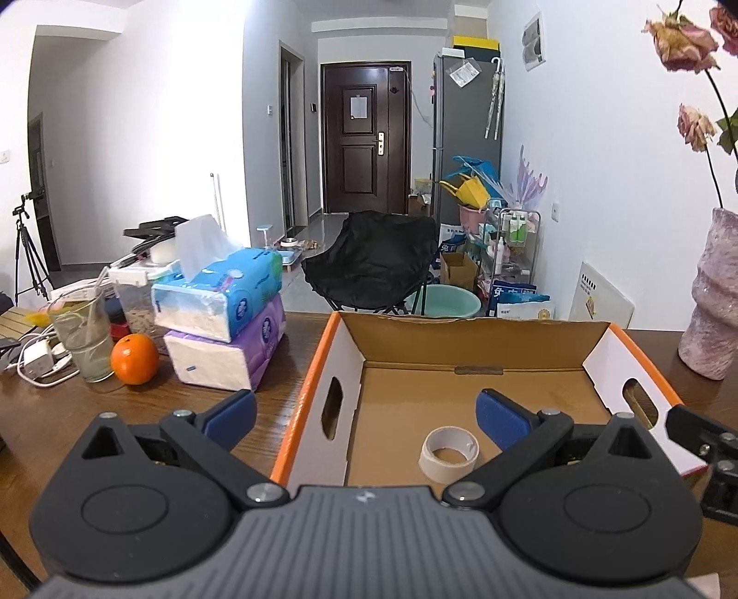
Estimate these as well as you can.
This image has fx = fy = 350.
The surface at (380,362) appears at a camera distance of 0.38m.
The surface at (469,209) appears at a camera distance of 2.39m.
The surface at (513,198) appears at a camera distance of 2.19m.
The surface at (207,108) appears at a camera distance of 2.11m.
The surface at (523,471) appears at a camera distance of 0.06m.
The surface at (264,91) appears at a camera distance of 2.44m.
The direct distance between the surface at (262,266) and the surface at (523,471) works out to 0.35m.
